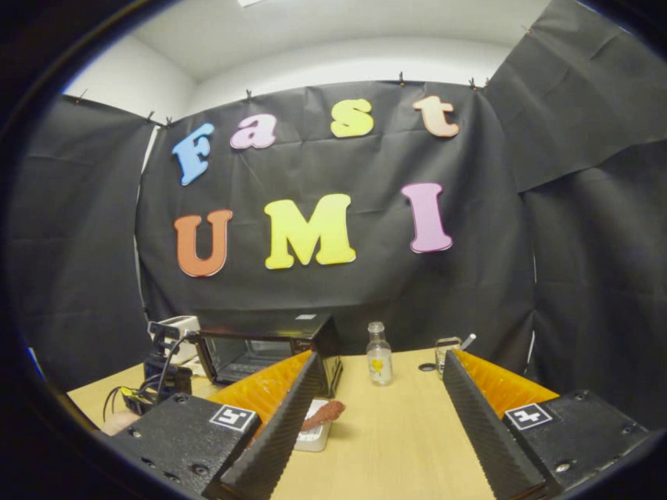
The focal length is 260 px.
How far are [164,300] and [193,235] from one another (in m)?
0.393

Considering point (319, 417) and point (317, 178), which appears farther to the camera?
point (317, 178)

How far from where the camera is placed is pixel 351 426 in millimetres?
384

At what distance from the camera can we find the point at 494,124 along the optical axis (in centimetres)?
85.0

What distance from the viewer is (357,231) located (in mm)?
939

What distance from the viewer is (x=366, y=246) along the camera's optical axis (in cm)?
92.4

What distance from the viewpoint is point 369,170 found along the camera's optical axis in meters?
0.968

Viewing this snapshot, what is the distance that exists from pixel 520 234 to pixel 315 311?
2.863 feet

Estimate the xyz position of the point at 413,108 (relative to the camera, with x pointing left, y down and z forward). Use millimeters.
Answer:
(-341, -765, 963)

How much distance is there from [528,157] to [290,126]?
40.89 inches

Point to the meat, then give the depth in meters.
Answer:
[322, 415], 0.375 meters

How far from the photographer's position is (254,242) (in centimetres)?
98.7

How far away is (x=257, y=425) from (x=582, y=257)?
879 millimetres

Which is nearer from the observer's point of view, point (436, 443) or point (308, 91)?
point (436, 443)

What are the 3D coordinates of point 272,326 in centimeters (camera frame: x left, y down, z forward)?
(16.1, 21.8, 60.4)

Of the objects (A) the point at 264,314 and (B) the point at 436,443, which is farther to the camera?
(A) the point at 264,314

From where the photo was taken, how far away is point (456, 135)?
0.908m

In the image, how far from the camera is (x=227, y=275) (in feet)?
3.222
